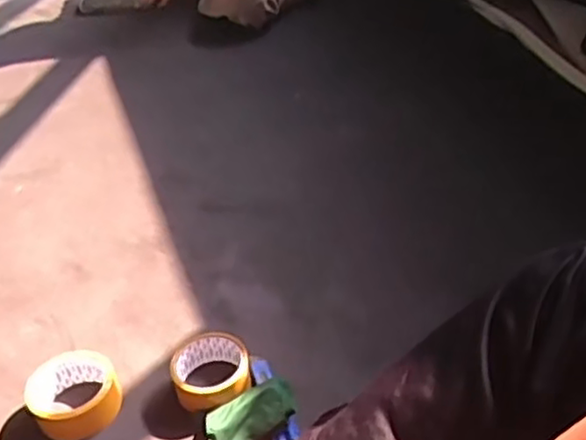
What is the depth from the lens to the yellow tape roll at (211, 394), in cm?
79.7
